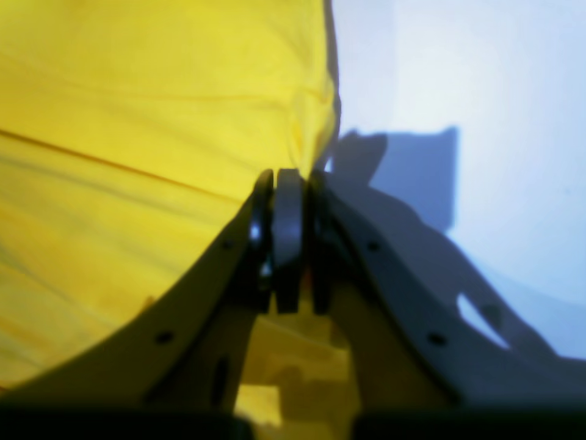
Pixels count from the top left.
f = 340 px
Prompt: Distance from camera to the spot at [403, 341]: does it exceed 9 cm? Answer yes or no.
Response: no

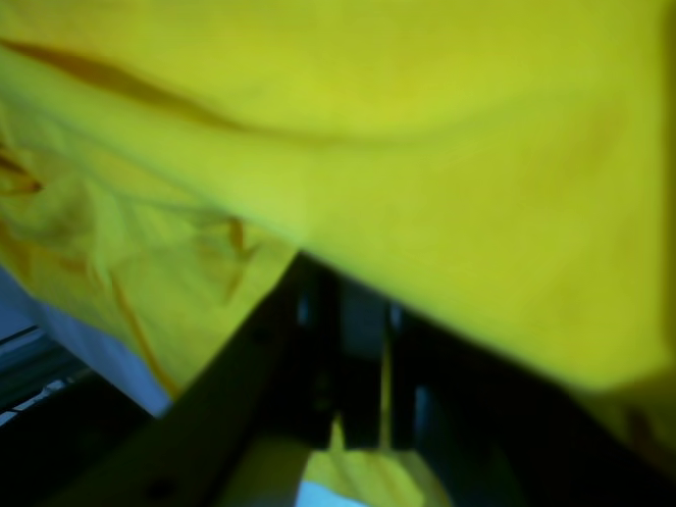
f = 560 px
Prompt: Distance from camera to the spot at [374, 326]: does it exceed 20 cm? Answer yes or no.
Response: no

